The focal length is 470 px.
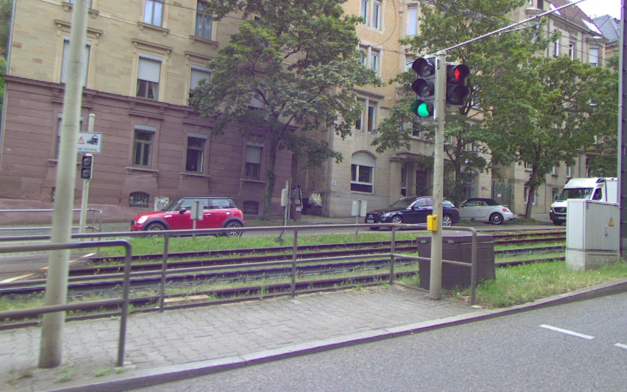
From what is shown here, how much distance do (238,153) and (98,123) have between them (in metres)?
7.30

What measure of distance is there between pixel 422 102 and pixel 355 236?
8.96 m

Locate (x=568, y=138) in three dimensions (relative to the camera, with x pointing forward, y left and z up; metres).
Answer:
(30.47, -15.54, 3.45)

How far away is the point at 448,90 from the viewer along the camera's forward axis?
20.9ft

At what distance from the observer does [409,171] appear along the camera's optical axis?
107 ft

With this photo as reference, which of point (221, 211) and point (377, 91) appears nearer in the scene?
point (221, 211)

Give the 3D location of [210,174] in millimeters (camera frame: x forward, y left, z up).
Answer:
(24016, 5370, 1088)

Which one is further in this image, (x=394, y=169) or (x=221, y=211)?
(x=394, y=169)

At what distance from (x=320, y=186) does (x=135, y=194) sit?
11675mm

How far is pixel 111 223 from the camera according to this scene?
63.1 ft

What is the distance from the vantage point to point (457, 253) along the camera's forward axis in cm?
663

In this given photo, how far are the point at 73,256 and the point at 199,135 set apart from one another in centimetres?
1479

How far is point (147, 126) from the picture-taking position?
72.2 ft

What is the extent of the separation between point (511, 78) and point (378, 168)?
1002cm

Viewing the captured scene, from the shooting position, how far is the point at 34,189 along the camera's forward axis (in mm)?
19116

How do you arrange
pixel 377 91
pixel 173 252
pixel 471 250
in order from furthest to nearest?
pixel 377 91 > pixel 173 252 > pixel 471 250

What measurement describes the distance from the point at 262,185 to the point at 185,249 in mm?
11352

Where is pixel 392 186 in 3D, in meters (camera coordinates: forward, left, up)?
(31.35, -5.11, 0.62)

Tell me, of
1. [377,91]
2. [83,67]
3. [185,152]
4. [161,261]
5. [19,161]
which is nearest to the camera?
[161,261]

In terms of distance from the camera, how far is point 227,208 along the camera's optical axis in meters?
14.9

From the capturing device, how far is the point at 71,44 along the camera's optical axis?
3512 millimetres

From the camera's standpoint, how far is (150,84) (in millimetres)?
27017

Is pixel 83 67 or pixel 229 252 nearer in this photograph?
pixel 229 252
